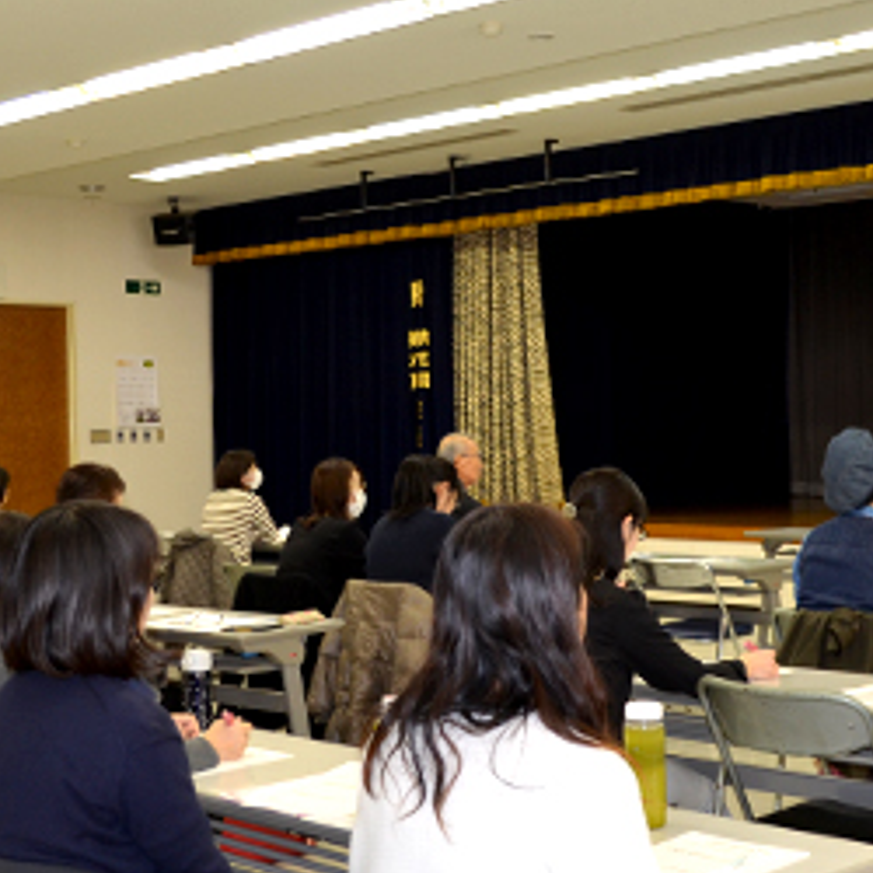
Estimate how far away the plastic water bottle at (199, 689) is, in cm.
325.2
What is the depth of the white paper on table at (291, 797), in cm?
266.6
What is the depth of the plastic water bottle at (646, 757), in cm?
236.3
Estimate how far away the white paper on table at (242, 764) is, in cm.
302.5
